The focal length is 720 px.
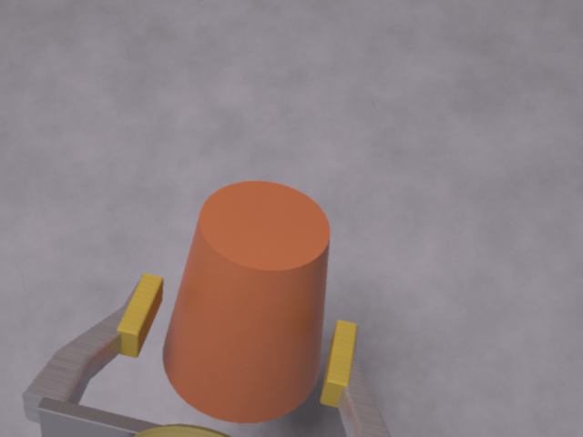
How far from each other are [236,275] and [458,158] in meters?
0.404

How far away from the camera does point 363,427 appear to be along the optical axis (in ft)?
0.924

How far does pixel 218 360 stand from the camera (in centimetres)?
31.6

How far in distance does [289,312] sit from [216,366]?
0.145 ft

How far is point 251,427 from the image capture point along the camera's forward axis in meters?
0.553

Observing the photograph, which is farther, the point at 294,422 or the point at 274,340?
the point at 294,422

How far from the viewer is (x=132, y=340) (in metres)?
0.302

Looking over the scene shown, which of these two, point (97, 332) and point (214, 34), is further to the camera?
point (214, 34)

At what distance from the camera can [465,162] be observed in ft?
2.116

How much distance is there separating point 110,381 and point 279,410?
0.901ft

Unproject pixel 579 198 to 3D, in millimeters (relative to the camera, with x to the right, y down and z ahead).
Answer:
(250, -18, 626)

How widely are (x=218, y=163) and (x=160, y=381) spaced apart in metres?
0.201

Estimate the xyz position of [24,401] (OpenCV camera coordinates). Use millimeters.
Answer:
(-101, 70, 274)

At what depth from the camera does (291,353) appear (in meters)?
0.319

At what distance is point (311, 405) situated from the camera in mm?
558

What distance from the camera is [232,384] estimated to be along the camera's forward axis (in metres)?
0.322

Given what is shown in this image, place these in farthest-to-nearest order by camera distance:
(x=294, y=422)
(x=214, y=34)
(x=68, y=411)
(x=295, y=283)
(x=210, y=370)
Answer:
(x=214, y=34) → (x=294, y=422) → (x=210, y=370) → (x=295, y=283) → (x=68, y=411)
